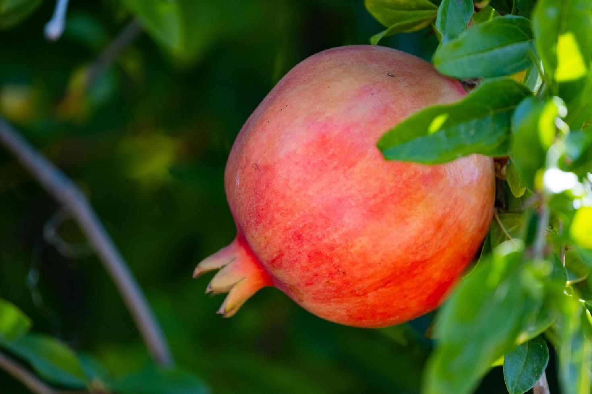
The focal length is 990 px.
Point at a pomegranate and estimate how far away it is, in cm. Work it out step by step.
Pixel: (348, 194)
Opposite edges: (324, 317), (376, 48)
Size in pixels = √((376 - 324)² + (317 - 48)²) = 274 px
Real size ≈ 9.3 cm
Distance from the camera = focal length · real size / size in pixels = 990 · 9.3 / 274 = 33.6 cm
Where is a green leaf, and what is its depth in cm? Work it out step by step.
Pixel: (458, 126)
Opposite edges: (383, 153), (531, 93)
Size in pixels = √((531 - 383)² + (153 - 93)²) = 160 px
Real size ≈ 4.7 cm
Distance from the camera = focal length · real size / size in pixels = 990 · 4.7 / 160 = 29.1 cm
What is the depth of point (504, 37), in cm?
30.9
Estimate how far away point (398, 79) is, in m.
0.336
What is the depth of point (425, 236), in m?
0.331
